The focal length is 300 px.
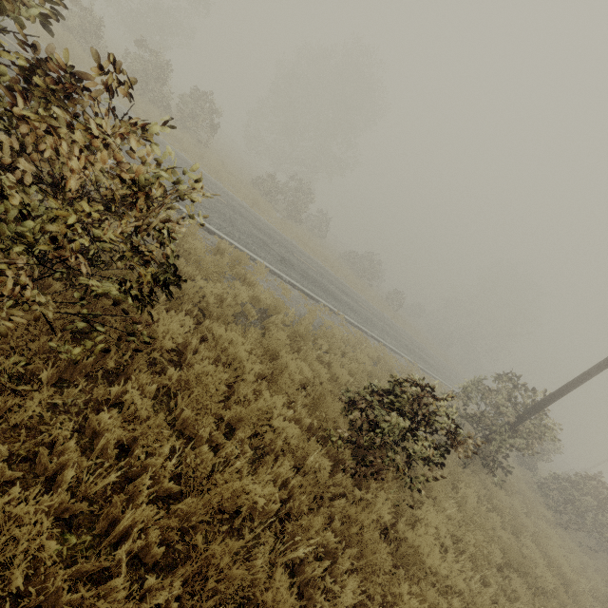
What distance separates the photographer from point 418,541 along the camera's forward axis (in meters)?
4.21

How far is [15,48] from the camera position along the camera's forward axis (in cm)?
767

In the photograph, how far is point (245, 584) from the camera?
8.39 feet

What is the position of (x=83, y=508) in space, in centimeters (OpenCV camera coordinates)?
(-161, 149, 222)

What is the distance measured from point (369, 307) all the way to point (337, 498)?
17.1 metres

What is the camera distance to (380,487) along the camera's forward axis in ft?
15.9

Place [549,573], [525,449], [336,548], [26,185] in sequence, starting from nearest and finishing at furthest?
[26,185] < [336,548] < [549,573] < [525,449]

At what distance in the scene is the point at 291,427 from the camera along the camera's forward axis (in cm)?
439

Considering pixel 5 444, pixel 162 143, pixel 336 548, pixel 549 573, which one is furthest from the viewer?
pixel 162 143

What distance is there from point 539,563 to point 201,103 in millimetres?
25180

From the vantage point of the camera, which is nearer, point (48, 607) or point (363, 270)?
point (48, 607)

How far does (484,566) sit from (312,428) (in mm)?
3971

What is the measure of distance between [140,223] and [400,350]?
1723 centimetres

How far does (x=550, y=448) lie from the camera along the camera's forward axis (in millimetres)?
17672

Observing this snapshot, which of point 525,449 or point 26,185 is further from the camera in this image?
point 525,449

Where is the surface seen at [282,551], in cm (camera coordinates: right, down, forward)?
(-23, 271, 332)

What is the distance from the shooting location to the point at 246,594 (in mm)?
2576

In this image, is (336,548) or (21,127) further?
(336,548)

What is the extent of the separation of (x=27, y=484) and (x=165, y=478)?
0.98m

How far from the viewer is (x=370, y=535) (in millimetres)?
3834

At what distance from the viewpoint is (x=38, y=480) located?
7.61 feet

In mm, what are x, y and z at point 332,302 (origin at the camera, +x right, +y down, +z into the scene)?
(1288, -63, 13516)
